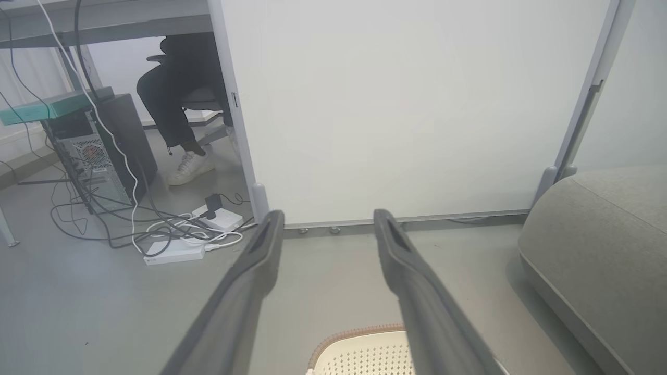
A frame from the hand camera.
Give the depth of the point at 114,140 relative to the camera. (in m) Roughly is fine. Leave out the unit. 1.03
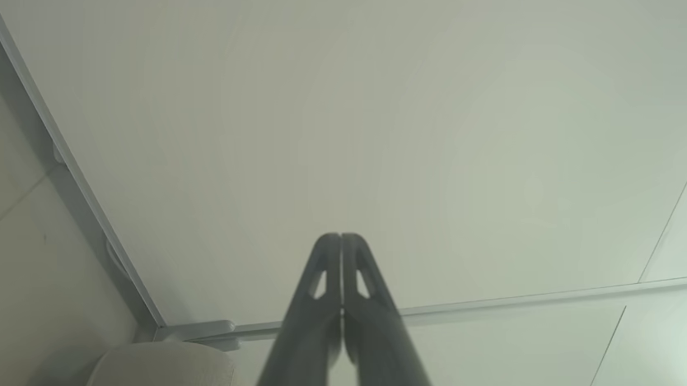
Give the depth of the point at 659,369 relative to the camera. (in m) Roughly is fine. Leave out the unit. 1.08
